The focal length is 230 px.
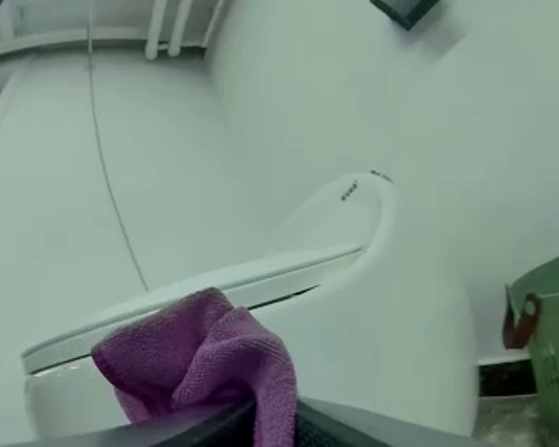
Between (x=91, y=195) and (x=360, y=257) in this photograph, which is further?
(x=91, y=195)

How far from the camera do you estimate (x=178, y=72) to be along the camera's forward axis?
1712mm

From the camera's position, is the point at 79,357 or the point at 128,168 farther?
the point at 128,168

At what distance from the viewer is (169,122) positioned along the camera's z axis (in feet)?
4.538

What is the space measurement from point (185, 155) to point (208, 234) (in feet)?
1.703

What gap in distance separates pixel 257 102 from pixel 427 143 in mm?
972

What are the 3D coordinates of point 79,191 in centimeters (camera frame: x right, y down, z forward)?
(-93.5, -20.3, 90.8)

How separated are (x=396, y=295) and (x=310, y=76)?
101.4 cm

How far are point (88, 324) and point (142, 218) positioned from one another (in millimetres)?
1024

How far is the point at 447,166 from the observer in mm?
561

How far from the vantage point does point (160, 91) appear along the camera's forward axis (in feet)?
4.933

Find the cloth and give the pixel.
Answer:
(217, 377)

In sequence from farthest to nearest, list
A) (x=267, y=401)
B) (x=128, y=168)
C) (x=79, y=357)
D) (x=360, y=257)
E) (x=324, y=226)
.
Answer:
(x=128, y=168), (x=324, y=226), (x=360, y=257), (x=79, y=357), (x=267, y=401)

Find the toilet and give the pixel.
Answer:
[387,300]

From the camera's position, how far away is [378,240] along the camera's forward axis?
236 mm

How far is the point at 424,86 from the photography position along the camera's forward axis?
0.591 metres

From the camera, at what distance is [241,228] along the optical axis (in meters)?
1.229

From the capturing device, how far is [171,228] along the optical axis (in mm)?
1041

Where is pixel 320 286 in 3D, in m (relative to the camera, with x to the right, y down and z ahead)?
(0.032, 0.048, 0.175)
